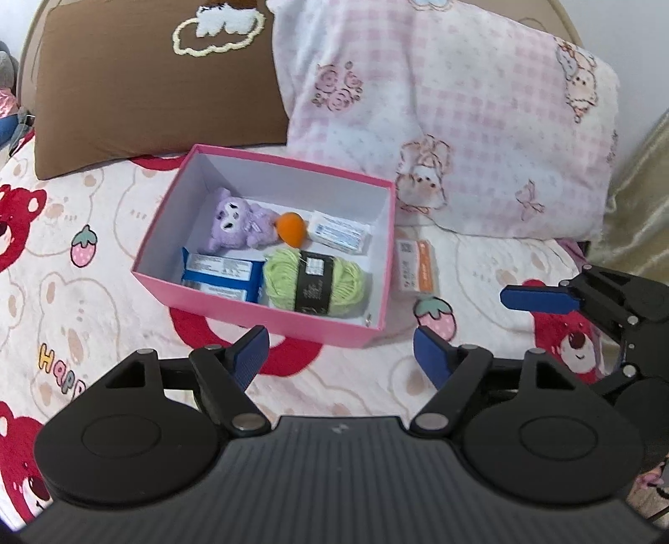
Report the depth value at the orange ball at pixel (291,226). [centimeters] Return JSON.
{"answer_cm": 43.3}
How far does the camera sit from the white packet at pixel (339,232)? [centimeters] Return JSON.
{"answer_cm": 45.4}
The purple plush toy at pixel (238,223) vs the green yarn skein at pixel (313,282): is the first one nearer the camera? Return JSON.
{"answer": false}
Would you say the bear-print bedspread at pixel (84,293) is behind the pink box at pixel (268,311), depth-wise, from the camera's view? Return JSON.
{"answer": true}
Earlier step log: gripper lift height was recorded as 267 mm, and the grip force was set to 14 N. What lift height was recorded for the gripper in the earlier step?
267 mm
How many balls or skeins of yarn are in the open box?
There is one skein of yarn in the box.
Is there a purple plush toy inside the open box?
Yes, a purple plush toy is inside the open box.
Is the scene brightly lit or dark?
The scene is brightly lit.
